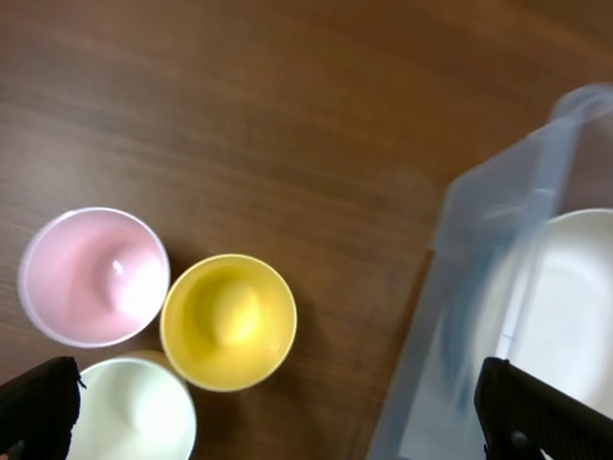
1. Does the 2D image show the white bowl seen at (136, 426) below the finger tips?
Yes.
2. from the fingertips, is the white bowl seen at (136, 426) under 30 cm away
Yes.
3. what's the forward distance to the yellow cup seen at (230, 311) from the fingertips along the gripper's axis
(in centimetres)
18.6 cm.
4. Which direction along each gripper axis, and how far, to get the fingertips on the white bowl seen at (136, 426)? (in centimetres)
Left by 10.1 cm, down by 17.8 cm and forward by 12.9 cm.
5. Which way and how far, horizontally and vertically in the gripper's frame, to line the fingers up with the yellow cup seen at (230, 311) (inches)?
Left by 1.5 in and down by 4.8 in.
